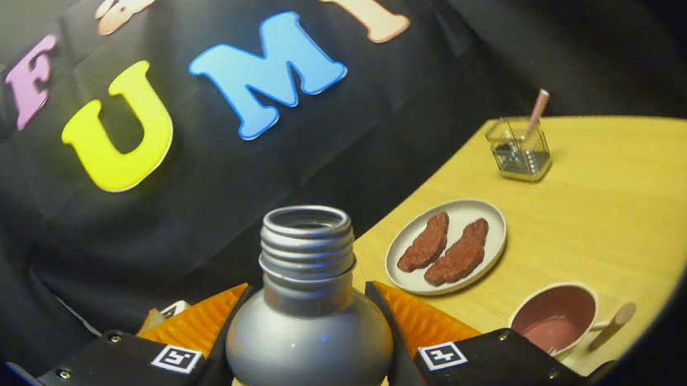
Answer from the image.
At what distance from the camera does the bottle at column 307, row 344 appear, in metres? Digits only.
0.07
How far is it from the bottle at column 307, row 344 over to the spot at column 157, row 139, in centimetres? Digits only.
61
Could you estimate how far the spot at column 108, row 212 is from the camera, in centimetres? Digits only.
47
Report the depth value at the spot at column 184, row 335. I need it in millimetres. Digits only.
76
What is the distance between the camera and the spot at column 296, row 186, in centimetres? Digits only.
60
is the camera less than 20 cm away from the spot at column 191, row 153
no
